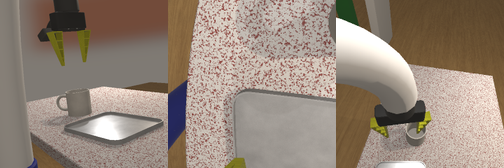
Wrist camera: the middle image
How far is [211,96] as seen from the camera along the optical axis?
300 millimetres

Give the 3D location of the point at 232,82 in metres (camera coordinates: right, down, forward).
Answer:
(-0.025, -0.002, 0.285)

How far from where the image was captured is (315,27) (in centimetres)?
23.9

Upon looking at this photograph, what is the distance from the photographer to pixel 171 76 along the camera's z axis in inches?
51.36

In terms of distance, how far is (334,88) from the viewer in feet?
0.845

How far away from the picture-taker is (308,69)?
0.257 m

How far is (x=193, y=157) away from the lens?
0.349 m

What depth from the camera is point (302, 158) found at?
300 mm

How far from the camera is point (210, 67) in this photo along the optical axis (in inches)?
11.22

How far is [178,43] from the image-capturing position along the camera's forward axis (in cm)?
122.1
